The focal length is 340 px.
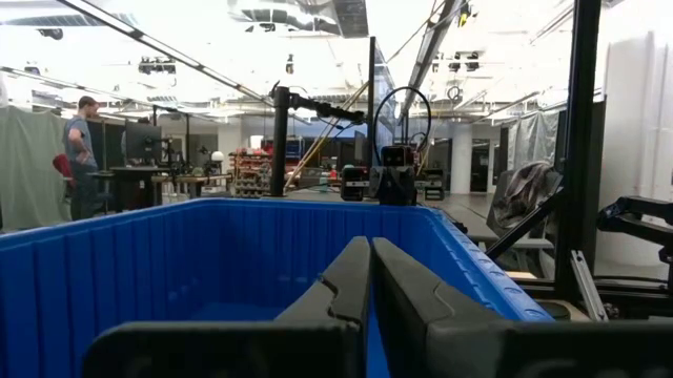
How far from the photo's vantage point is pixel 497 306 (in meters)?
0.18

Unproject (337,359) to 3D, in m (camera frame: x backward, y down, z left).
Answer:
(-0.036, 0.018, 0.000)

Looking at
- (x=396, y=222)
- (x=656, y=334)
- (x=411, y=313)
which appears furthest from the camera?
(x=396, y=222)

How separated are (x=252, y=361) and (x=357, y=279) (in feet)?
0.14

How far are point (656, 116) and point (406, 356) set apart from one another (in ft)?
13.57

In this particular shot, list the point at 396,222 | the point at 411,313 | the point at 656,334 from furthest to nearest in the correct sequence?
the point at 396,222 → the point at 411,313 → the point at 656,334

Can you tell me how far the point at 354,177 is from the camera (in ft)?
2.13

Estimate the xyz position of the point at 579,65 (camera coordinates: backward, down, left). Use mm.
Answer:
(-605, -226, -432)

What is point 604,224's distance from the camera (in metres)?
0.53

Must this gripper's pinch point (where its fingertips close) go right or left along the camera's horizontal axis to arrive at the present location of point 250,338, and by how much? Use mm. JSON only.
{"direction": "left", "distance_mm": 19}

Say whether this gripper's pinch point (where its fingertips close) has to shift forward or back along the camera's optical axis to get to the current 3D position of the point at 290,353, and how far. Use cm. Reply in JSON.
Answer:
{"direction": "back", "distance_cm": 7.4}

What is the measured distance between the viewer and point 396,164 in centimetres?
59.9

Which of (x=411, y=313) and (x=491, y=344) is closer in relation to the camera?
(x=491, y=344)

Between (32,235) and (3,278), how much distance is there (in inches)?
1.66

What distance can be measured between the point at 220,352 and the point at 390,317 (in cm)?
5.4

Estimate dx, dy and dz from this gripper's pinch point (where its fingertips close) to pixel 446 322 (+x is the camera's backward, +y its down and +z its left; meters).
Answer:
(0.053, 0.003, -0.008)

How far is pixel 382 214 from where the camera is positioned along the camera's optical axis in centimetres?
50.8

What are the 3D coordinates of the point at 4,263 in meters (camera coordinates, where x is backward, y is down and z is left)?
(-0.305, 0.065, 0.303)

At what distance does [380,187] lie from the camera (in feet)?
1.99

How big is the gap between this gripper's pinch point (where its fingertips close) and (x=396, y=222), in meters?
0.40

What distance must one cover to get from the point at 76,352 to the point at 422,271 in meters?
0.45

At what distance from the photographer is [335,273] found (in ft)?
0.25

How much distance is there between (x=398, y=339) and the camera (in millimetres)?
76

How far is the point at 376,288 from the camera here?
93 mm

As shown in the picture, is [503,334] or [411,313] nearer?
[503,334]

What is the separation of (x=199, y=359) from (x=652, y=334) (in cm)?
4.7

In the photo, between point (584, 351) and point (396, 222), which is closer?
point (584, 351)
